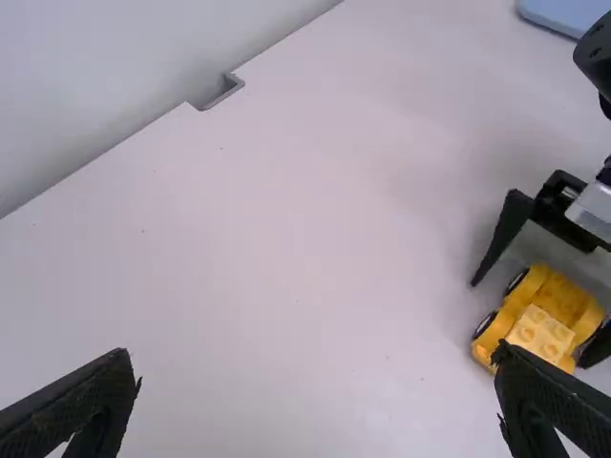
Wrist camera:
**Question:** Tell me the distance from the viewpoint to pixel (119, 109). Give it in cm. Digits only.
**Answer:** 39.7

**Question:** Is it more than 70 centimeters from the camera to pixel (117, 209)?
**Answer:** No

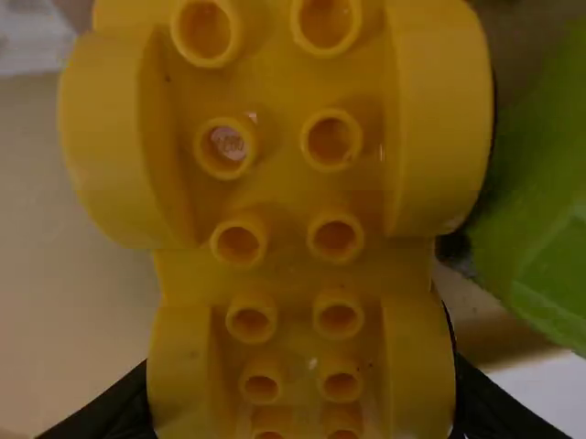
**Question:** Tell me the distance from the viewpoint to pixel (344, 404). Give it in cm. Digits only.
**Answer:** 7.7

**Question:** Is it more than 30 centimeters from the camera to pixel (130, 358)?
**Answer:** No

